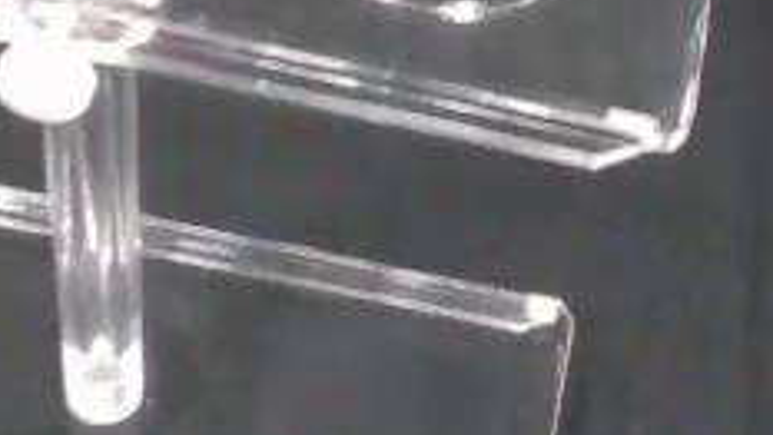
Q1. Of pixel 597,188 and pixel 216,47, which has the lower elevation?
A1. pixel 597,188

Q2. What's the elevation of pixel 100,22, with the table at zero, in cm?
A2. 18

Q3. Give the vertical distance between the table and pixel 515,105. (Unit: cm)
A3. 19

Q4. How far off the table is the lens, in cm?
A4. 42

